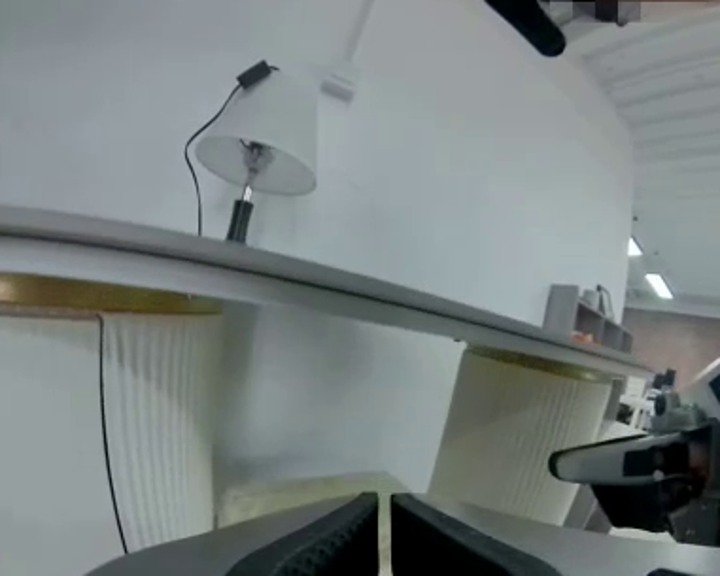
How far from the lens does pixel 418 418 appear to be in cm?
81.5

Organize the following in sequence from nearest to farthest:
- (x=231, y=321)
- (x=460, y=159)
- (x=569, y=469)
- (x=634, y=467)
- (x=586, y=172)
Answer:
1. (x=634, y=467)
2. (x=569, y=469)
3. (x=231, y=321)
4. (x=460, y=159)
5. (x=586, y=172)

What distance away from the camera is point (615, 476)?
115 millimetres

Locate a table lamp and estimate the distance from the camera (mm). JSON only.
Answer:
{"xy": [256, 159], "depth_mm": 488}

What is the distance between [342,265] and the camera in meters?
0.73

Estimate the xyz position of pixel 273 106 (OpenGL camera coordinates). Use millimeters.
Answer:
(-139, 296, -438)

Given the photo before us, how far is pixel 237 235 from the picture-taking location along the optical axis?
48.9cm

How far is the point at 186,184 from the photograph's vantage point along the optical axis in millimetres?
606

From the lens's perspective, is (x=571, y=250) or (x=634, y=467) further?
(x=571, y=250)

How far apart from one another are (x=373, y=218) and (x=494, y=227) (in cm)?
45.4

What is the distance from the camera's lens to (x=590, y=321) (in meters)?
1.10

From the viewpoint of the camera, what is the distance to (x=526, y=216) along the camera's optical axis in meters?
1.01

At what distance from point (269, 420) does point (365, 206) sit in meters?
0.60

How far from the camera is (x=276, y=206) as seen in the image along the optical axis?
67.9cm

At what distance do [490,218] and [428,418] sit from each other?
27.82 inches

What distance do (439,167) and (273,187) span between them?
53.6 cm

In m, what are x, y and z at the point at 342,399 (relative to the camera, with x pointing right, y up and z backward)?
(-0.049, -0.298, -0.725)

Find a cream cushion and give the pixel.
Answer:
[284,495]

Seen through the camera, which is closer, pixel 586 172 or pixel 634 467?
pixel 634 467
